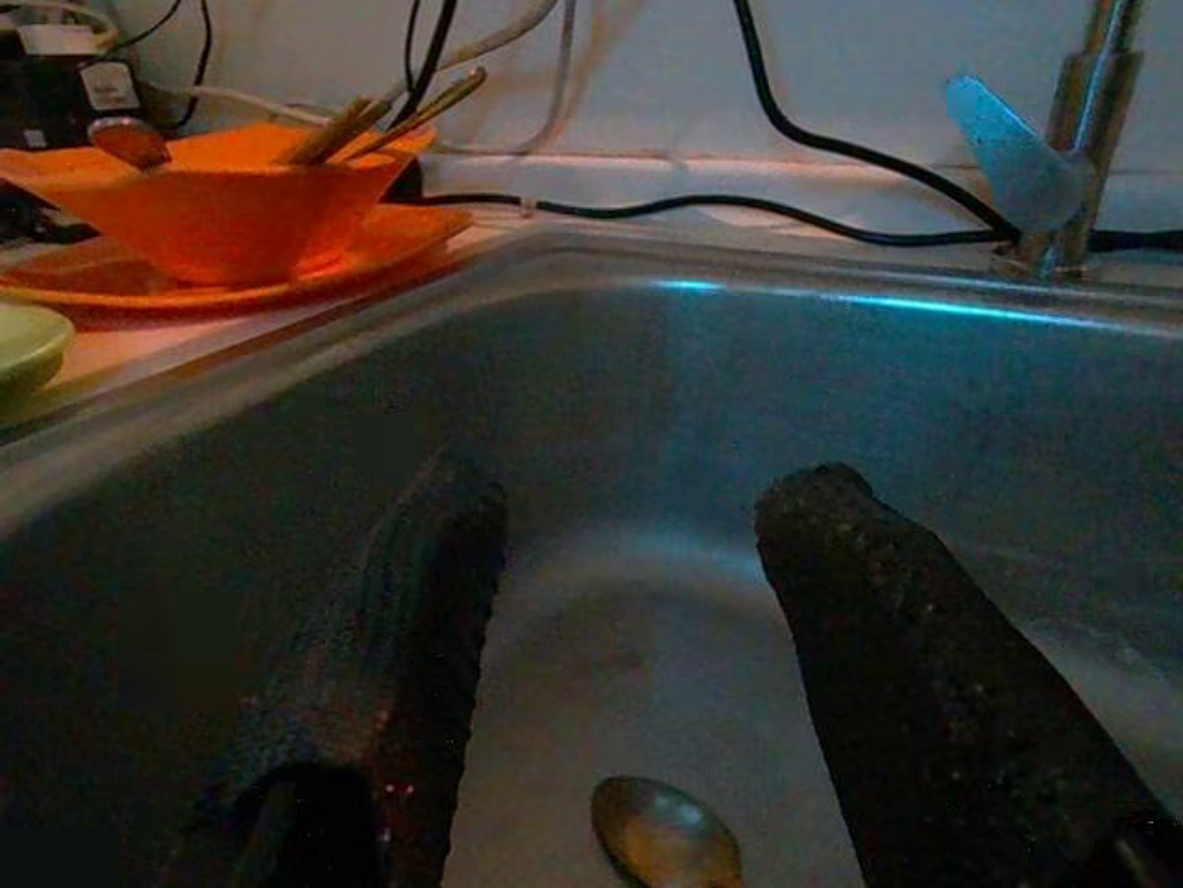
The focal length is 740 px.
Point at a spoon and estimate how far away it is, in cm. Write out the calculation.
Pixel: (664, 833)
Edges: (596, 831), (731, 831)
Apparent size = 731 - 596 = 135 px
True size ≈ 5.3 cm
Depth = focal length × true size / apparent size = 740 × 5.3 / 135 = 29.1 cm
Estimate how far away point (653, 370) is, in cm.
36.7
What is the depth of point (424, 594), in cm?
7.0
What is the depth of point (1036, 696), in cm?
6.1
